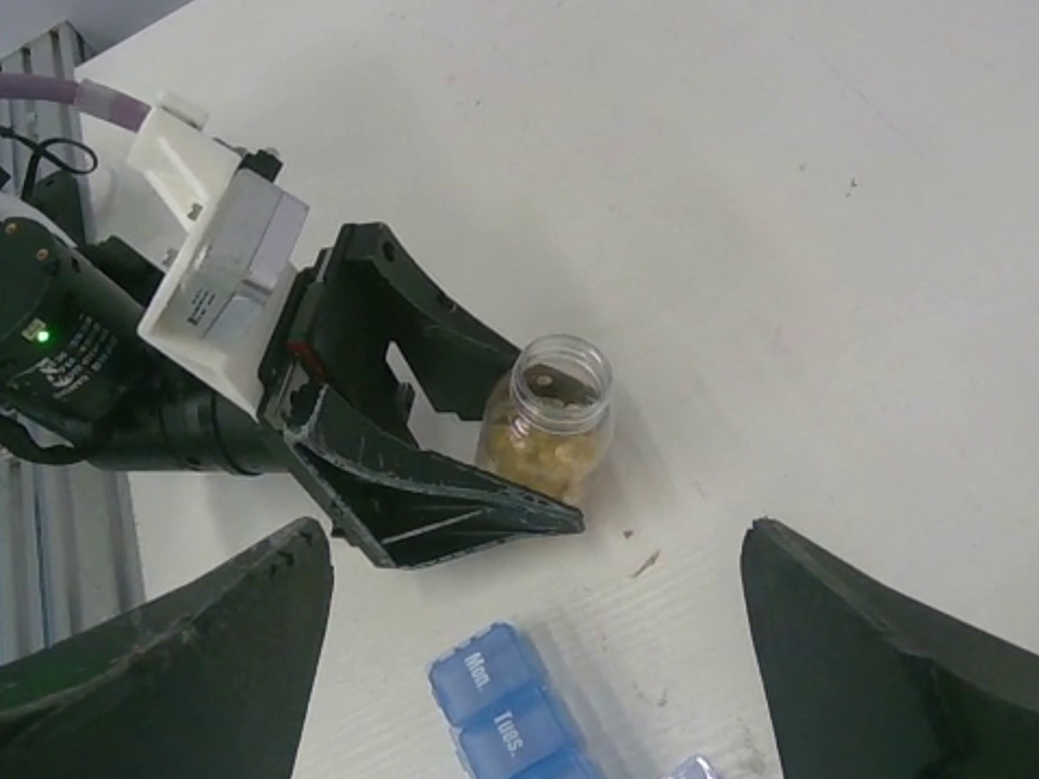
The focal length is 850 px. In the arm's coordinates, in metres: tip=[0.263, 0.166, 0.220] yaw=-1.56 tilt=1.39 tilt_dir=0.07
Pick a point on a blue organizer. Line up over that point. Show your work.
Blue organizer: pixel (515, 736)
Going straight down, the gripper lands at: (694, 731)
Offset right in the picture ≈ -0.065 m
Offset up in the picture ≈ -0.003 m
Picture right, in the arm's axes = (cos(yaw), sin(yaw)) = (cos(-1.56), sin(-1.56)) = (0.011, -1.000)
Picture up, in the arm's axes = (-sin(yaw), cos(yaw)) = (1.000, 0.011)
Move = offset right · picture right + offset up · picture up = -0.065 · (0.011, -1.000) + (-0.003) · (1.000, 0.011) = (-0.004, 0.065) m
New position = tip + move = (0.263, 0.166) + (-0.004, 0.065) = (0.259, 0.231) m
Length of the move = √((-0.004)² + 0.065²) = 0.065 m
Lined up before the move (within 0.02 m)? 0.065 ≥ 0.02, so no
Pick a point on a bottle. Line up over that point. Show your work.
Bottle: pixel (549, 419)
Going straight down, the gripper lands at: (694, 731)
Offset right in the picture ≈ -0.036 m
Offset up in the picture ≈ 0.100 m
Picture right, in the arm's axes = (cos(yaw), sin(yaw)) = (cos(-1.56), sin(-1.56)) = (0.011, -1.000)
Picture up, in the arm's axes = (-sin(yaw), cos(yaw)) = (1.000, 0.011)
Move = offset right · picture right + offset up · picture up = -0.036 · (0.011, -1.000) + 0.100 · (1.000, 0.011) = (0.100, 0.037) m
New position = tip + move = (0.263, 0.166) + (0.100, 0.037) = (0.363, 0.203) m
Length of the move = √(0.100² + 0.037²) = 0.107 m
Lined up before the move (within 0.02 m)? 0.107 ≥ 0.02, so no
